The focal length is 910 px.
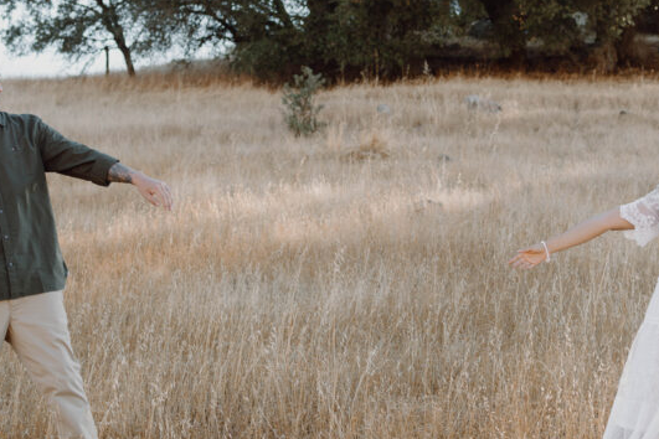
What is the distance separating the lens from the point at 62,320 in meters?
4.14

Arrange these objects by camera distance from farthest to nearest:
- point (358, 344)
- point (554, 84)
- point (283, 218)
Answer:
point (554, 84), point (283, 218), point (358, 344)

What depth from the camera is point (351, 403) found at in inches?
202

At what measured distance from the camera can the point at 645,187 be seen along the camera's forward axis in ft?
38.4

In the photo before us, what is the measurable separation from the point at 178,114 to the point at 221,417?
16.8 meters

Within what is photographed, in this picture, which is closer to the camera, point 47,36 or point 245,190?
point 245,190

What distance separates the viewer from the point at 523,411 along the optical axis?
4.84 metres

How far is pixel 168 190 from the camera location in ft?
13.4

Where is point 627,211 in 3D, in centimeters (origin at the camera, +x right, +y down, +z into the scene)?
(132, -4, 404)

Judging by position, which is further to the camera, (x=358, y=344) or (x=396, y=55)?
(x=396, y=55)

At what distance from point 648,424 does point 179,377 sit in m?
2.80

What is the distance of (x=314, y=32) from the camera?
29926mm

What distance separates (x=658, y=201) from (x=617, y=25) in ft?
80.2

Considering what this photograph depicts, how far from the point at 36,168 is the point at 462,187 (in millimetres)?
8039

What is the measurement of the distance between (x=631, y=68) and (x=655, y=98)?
23.2 ft

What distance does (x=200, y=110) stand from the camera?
886 inches

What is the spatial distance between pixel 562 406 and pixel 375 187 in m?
6.54

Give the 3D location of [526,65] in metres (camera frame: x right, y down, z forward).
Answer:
(6.48, -5.09, 29.67)

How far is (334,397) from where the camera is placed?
5040 millimetres

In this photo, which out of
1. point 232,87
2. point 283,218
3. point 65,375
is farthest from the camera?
point 232,87

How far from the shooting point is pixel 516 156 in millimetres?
14713

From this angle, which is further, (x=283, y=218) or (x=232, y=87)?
(x=232, y=87)

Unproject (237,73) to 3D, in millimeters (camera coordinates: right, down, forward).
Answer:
(-3194, -5070, 31262)
